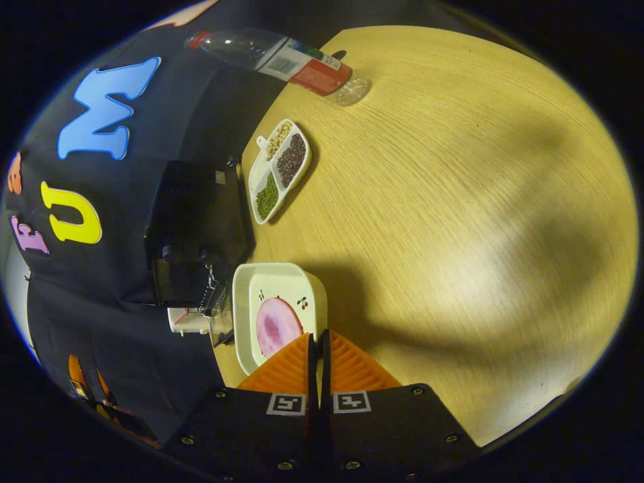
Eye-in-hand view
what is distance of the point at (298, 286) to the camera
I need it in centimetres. 17.6 cm.
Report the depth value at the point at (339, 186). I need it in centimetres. 20.3 cm.
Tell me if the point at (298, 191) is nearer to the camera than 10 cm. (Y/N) N.
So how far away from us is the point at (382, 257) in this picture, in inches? 6.3 in.
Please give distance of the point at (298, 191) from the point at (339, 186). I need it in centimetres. 7.5 cm.
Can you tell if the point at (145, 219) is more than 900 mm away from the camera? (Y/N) N.
